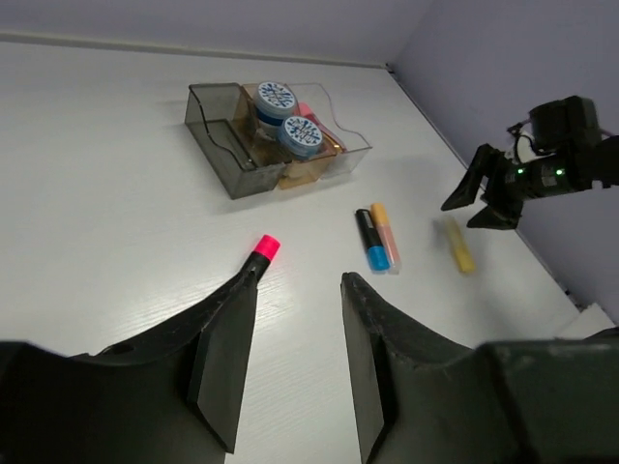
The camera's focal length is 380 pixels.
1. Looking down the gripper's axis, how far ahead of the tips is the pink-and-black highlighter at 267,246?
0.209 m
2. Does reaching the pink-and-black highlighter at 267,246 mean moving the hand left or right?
left
